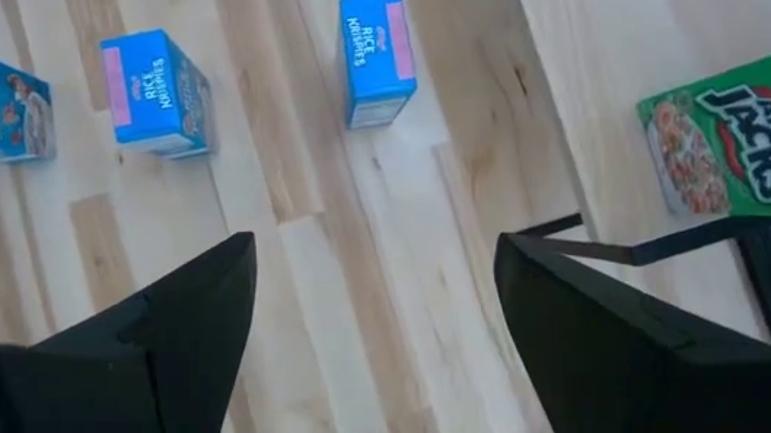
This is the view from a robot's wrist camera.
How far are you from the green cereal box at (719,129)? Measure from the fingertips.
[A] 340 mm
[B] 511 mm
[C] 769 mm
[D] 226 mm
D
